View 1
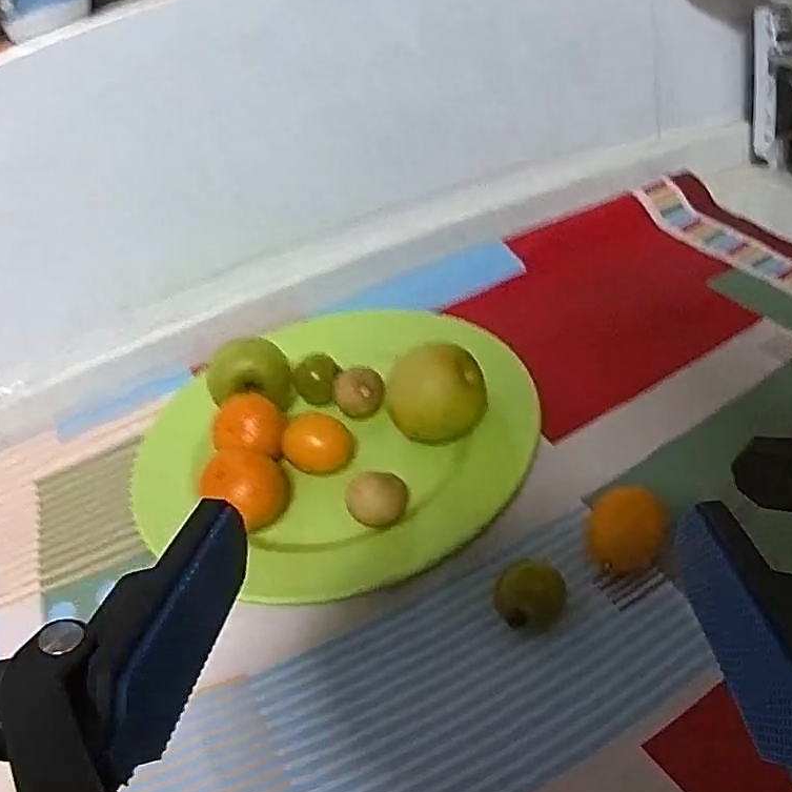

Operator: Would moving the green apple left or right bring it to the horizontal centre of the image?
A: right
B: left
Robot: A
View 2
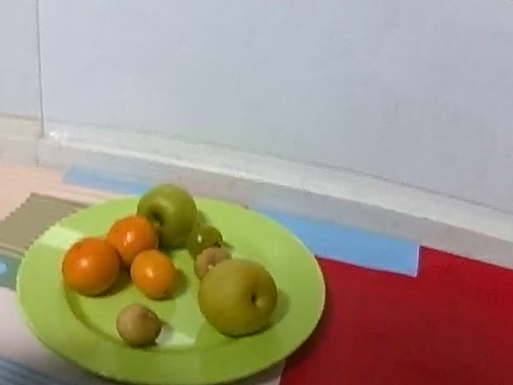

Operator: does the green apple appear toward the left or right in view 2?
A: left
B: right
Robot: A
